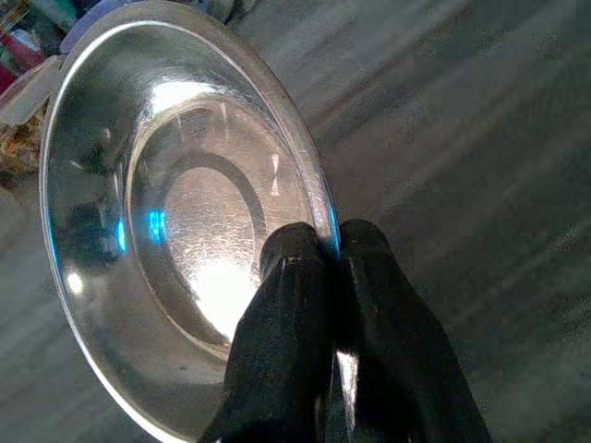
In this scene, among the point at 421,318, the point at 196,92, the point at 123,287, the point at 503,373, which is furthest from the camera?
the point at 123,287

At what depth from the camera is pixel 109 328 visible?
0.160 m

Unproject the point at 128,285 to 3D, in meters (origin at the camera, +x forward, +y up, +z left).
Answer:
(0.170, -0.032, 0.076)

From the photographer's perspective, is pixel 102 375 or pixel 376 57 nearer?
pixel 102 375

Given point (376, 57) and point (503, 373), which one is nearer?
point (503, 373)

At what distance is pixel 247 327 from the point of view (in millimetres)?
65

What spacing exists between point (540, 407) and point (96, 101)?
176mm

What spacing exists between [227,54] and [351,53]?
137mm

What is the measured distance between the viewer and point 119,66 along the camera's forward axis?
134mm

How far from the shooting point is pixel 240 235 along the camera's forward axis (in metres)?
0.140

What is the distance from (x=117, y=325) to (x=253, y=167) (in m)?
0.094

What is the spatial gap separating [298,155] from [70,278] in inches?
5.31

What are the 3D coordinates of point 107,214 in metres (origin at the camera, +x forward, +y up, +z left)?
(0.171, 0.000, 0.086)

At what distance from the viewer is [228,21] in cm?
34.1

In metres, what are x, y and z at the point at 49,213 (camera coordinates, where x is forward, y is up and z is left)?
(0.161, 0.001, 0.106)

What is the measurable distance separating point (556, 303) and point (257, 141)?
10.4cm

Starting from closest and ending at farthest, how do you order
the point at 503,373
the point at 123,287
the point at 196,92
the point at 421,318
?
the point at 421,318 → the point at 503,373 → the point at 196,92 → the point at 123,287

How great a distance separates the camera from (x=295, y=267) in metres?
0.072

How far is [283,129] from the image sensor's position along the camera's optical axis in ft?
0.267

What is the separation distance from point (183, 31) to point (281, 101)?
4.0cm

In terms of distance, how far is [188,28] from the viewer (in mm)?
95

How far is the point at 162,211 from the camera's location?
16.4 centimetres

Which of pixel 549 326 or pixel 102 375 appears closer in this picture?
pixel 549 326
